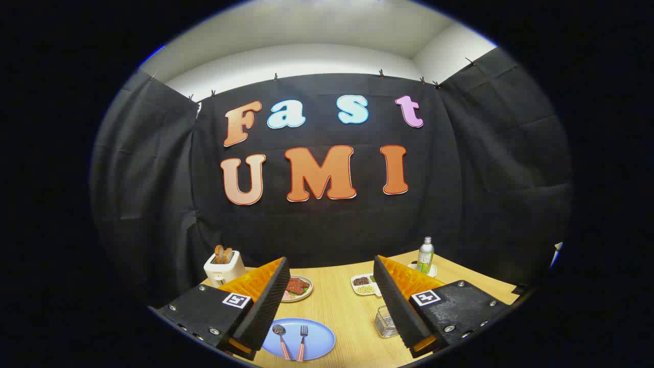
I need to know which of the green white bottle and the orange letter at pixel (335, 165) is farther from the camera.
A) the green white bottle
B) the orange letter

B) the orange letter

